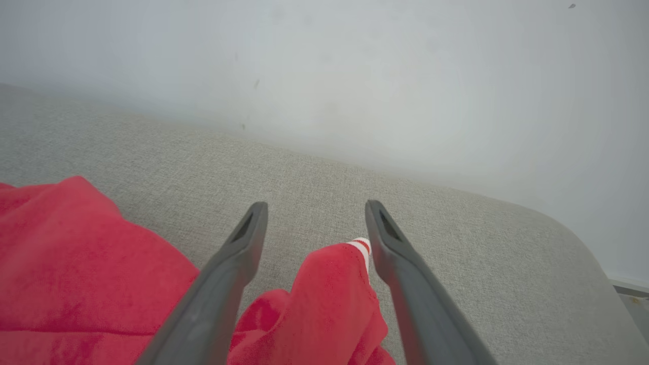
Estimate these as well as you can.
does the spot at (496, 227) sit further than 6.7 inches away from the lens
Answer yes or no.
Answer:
yes
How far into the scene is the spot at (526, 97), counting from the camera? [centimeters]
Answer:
The camera is 37 centimeters from the spot at (526, 97).
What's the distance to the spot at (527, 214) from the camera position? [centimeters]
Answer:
The depth is 32 centimeters.
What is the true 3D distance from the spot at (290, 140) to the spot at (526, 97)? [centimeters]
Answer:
My estimate is 40 centimeters.
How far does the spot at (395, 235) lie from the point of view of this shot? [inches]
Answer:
4 inches.
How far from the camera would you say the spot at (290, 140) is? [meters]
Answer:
Around 0.48 meters.
